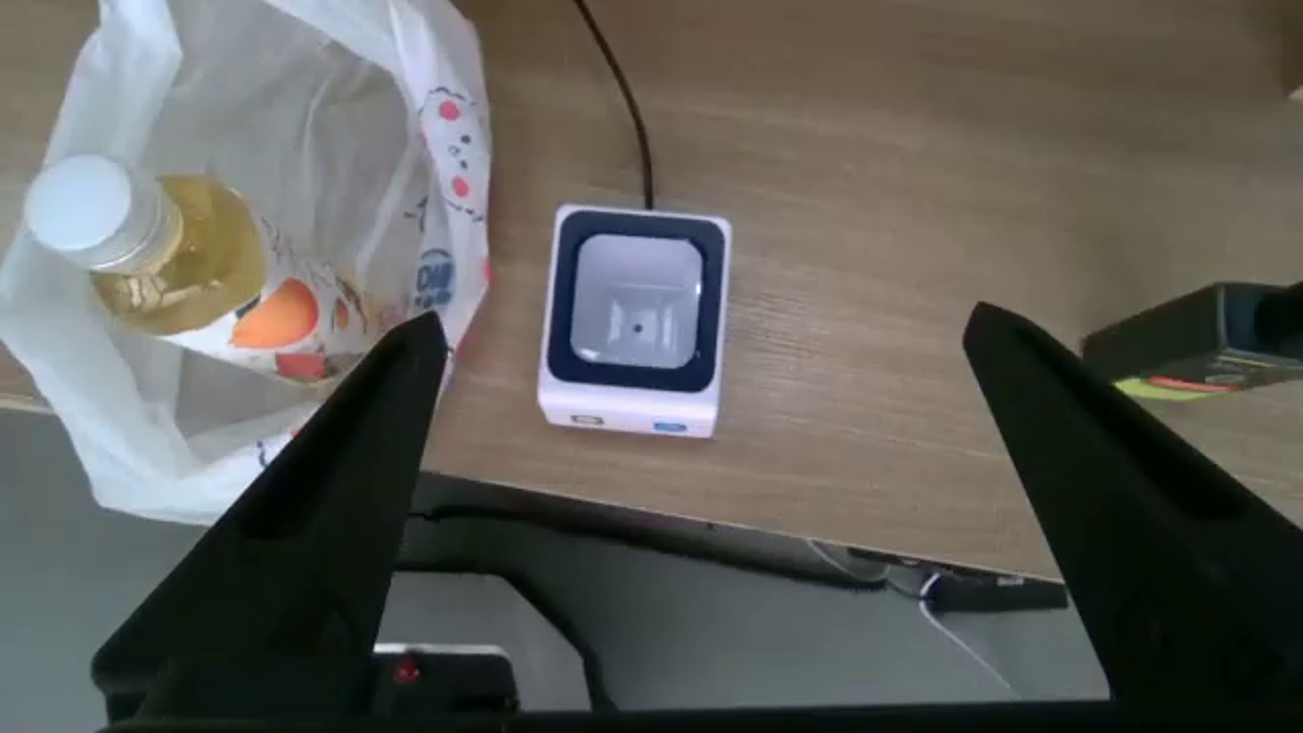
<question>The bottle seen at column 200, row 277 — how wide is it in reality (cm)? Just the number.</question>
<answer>6.6</answer>
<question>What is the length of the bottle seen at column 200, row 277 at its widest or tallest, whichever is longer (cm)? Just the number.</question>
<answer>15.8</answer>
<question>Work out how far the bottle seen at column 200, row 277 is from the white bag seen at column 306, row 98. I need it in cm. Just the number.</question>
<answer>21.7</answer>
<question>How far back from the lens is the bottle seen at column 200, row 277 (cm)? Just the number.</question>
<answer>26.7</answer>
